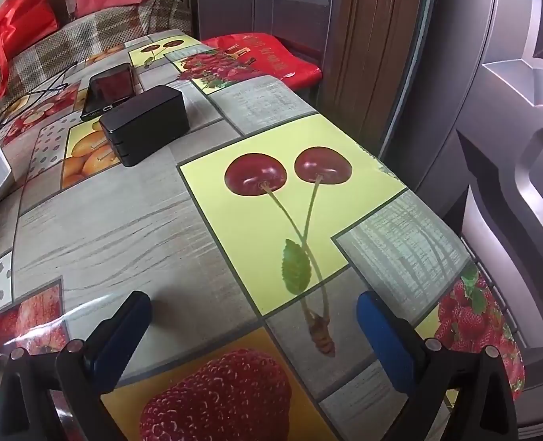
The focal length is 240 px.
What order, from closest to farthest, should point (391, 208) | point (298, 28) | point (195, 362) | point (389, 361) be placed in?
point (389, 361), point (195, 362), point (391, 208), point (298, 28)

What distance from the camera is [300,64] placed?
0.492m

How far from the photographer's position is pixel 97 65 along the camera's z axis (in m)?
0.322

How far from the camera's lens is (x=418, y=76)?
0.943 ft

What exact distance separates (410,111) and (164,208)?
402 mm

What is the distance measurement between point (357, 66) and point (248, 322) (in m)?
0.320

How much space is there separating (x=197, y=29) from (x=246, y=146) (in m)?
0.650

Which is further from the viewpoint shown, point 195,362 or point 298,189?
point 298,189

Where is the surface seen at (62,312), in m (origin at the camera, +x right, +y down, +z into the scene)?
(-0.120, 0.054, 0.095)

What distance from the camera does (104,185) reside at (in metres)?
0.153

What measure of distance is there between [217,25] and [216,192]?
69.6cm

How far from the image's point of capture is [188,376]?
8.9cm

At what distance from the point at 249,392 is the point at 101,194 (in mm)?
161

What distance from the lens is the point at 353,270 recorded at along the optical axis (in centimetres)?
12.2

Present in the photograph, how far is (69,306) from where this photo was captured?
0.323 feet

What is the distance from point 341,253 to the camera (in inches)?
4.99

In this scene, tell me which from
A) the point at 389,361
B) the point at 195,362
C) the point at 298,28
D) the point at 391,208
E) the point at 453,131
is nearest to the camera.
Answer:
the point at 389,361

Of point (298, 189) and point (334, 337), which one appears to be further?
point (298, 189)

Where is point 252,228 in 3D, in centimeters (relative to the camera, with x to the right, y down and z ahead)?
(-1.0, 0.4, 13.5)

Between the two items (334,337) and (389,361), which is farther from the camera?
(334,337)

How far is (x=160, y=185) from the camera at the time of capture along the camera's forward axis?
0.154m

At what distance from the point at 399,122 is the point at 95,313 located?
37.3 cm

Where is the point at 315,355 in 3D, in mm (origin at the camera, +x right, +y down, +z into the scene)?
(21, 61, 99)
